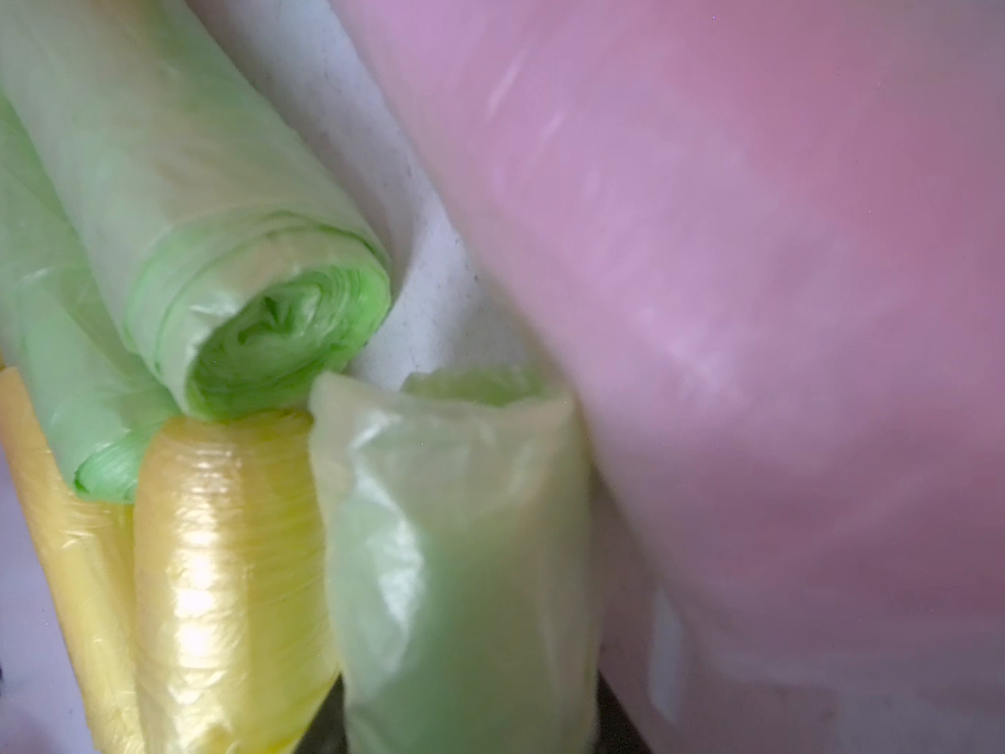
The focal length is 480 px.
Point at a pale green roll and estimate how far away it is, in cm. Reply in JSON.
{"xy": [237, 254], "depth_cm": 8.6}
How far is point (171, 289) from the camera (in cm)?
8.7
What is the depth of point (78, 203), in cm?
10.2
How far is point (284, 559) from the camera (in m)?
0.11
